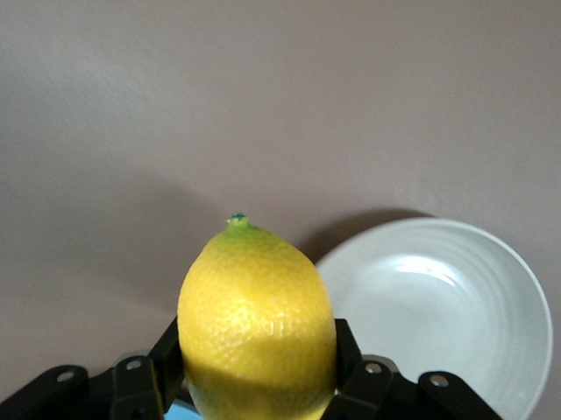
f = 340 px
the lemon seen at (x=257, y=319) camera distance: 11.5cm
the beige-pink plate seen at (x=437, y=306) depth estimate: 24.4cm
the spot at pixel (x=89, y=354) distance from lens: 23.5cm
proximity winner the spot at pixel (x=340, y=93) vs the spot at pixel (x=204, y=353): The spot at pixel (x=204, y=353)
